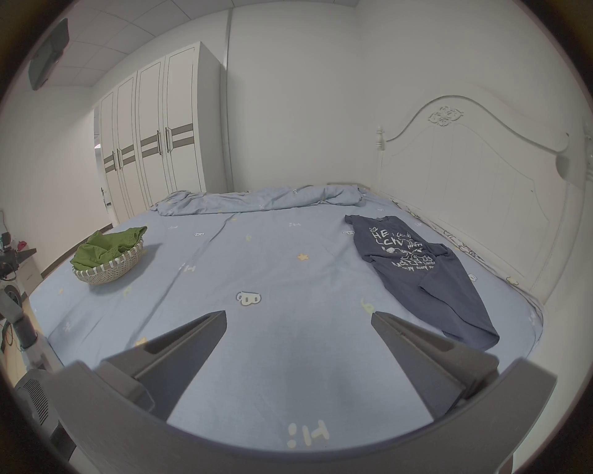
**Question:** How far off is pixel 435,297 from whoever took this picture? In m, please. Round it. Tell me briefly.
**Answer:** The depth is 0.3 m.

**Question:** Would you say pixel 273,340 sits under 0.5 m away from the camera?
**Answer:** yes

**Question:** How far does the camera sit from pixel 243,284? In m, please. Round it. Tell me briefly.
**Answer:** Close to 0.4 m.

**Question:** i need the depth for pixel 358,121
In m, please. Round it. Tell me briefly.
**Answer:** 1.5 m or so.

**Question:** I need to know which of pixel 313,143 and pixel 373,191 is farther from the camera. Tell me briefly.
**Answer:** It would be pixel 313,143.

